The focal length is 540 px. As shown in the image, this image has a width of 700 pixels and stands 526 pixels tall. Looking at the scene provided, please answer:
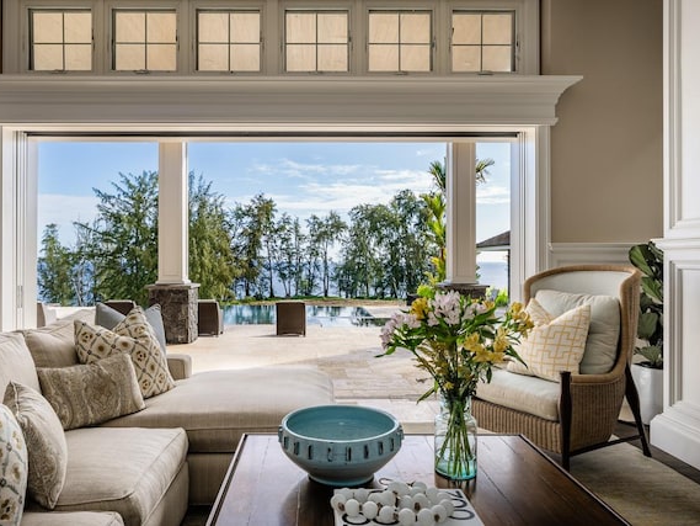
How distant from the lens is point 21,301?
4461 mm

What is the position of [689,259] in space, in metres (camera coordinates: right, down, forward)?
(1.92, -0.02, 3.08)

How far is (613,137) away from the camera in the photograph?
14.3ft

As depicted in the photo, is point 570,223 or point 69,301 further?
point 69,301

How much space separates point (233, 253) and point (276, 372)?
24.5 ft

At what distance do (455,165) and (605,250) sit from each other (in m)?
1.73

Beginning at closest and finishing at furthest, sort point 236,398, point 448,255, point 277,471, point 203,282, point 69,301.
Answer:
point 277,471, point 236,398, point 448,255, point 69,301, point 203,282

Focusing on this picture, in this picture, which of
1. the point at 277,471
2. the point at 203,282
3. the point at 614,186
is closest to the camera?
the point at 277,471

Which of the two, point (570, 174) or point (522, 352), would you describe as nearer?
point (522, 352)

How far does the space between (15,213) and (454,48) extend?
3.90 meters

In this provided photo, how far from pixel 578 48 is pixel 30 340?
4.37 m

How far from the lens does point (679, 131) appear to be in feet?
10.6

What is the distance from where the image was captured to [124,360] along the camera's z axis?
2.38m

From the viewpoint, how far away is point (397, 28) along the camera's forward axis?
4.48 m

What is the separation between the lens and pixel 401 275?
35.3 feet

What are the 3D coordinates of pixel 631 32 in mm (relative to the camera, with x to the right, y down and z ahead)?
(2271, -1856, 4385)

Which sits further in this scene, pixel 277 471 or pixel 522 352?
pixel 522 352

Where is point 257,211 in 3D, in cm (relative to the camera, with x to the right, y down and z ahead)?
(-181, -101, 1047)

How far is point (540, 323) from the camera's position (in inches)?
123

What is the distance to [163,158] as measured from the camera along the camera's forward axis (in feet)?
19.8

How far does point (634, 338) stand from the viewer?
9.95ft

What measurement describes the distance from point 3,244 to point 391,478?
398cm

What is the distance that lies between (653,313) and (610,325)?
102 cm
